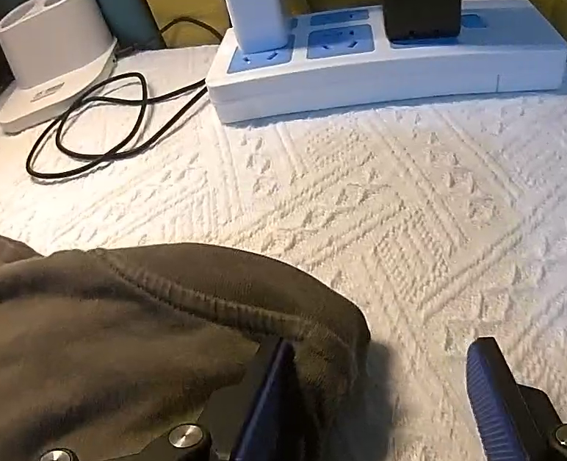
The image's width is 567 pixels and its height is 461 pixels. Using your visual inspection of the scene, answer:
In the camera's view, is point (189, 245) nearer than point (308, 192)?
Yes

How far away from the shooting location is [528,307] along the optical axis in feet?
0.427

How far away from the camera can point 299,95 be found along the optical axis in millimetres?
218

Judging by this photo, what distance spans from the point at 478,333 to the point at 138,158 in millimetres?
190

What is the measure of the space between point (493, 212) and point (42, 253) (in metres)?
0.211

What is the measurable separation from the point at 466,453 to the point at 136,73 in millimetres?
293

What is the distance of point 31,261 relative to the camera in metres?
0.160

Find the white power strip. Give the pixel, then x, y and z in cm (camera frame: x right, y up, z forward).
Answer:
(385, 63), at (4.6, 7.9, 20.0)

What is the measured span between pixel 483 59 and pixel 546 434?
0.590 ft

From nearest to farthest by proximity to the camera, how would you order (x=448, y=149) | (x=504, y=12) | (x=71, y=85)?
(x=448, y=149) < (x=504, y=12) < (x=71, y=85)

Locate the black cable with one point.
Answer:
(92, 137)

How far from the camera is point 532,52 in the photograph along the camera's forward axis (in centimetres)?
18.5

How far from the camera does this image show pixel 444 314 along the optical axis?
0.138 meters

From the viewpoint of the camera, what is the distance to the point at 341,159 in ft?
0.648

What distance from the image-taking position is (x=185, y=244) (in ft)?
0.501

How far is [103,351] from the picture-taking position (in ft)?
0.445

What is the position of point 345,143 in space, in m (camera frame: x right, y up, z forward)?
(0.028, 0.040, 0.204)

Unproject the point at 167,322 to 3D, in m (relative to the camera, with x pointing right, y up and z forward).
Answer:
(-0.037, -0.028, 0.138)

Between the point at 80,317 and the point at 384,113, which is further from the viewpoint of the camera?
the point at 384,113
